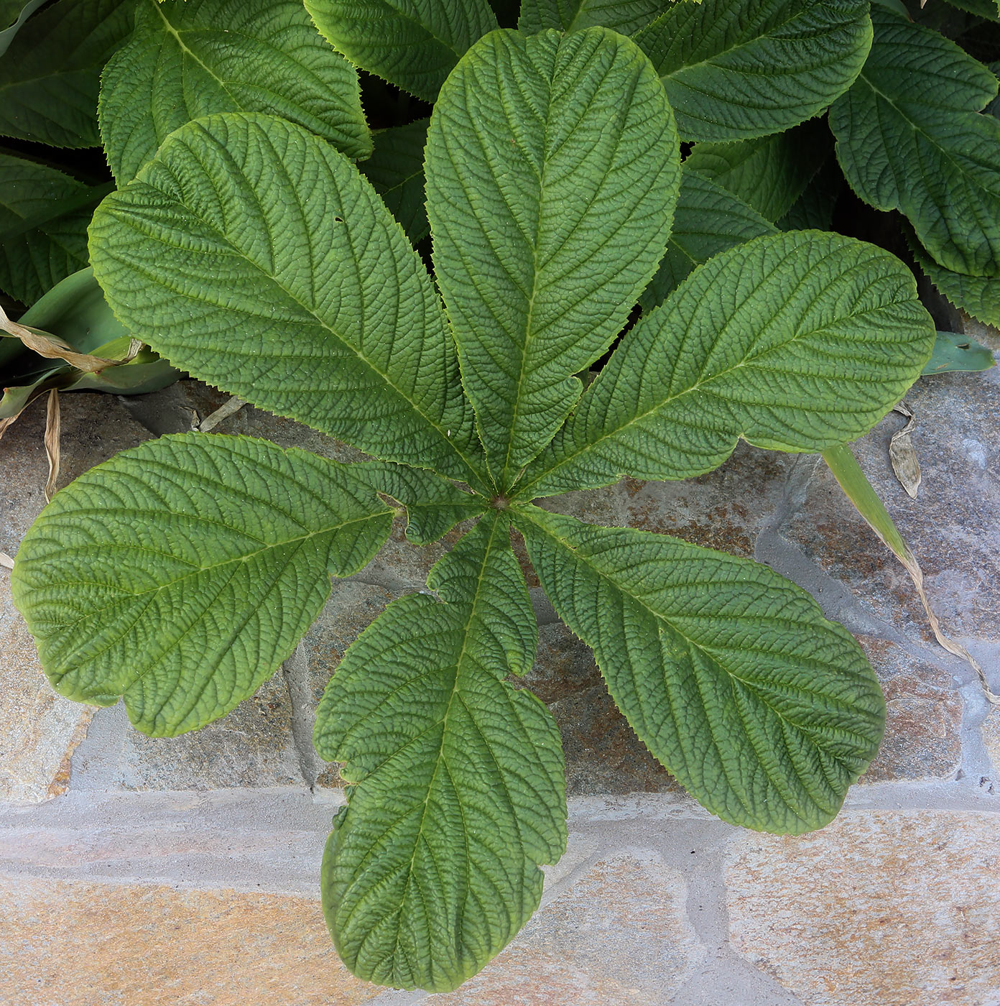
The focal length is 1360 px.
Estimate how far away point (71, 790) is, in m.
0.751
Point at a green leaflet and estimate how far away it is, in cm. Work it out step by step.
Pixel: (440, 777)
Endpoints: (411, 987), (488, 516)
Span in the image = √((488 - 411)² + (987 - 516)²) = 477 px
Physical span ≈ 22.0 cm
Depth = focal length × physical span / span in the image = 1360 × 22.0 / 477 = 62.7 cm
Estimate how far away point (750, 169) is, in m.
0.805
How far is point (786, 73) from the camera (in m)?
0.726
